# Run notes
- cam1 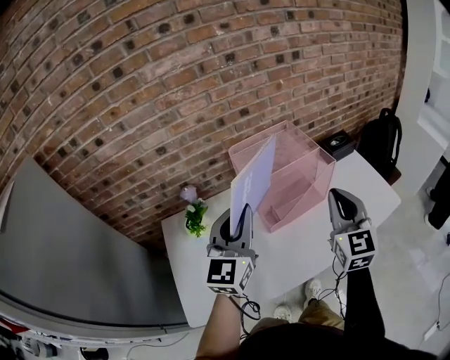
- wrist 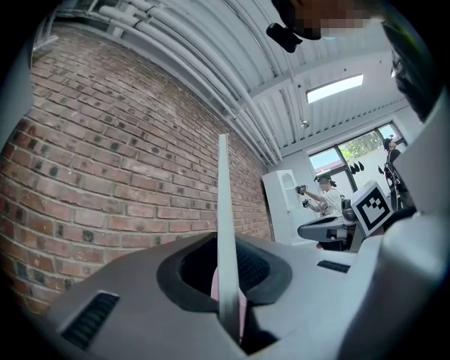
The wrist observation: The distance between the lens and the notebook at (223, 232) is 8.8 cm.
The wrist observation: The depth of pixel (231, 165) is 109.9 cm.
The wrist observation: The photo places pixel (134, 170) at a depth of 36.8 cm.
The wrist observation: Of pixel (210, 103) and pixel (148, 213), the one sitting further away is pixel (210, 103).
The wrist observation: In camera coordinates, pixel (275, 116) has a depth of 177.1 cm.
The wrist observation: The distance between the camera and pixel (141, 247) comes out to 29.8 cm.
